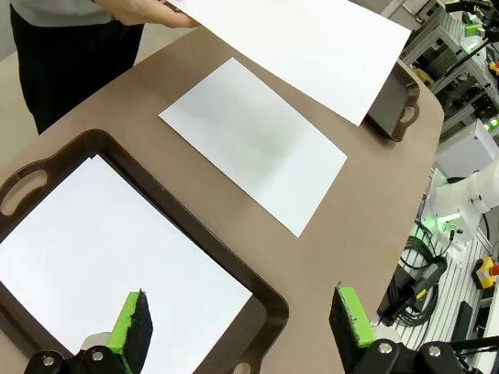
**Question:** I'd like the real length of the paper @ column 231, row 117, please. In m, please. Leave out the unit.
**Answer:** 0.291

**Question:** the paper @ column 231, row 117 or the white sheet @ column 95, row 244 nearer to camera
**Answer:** white sheet

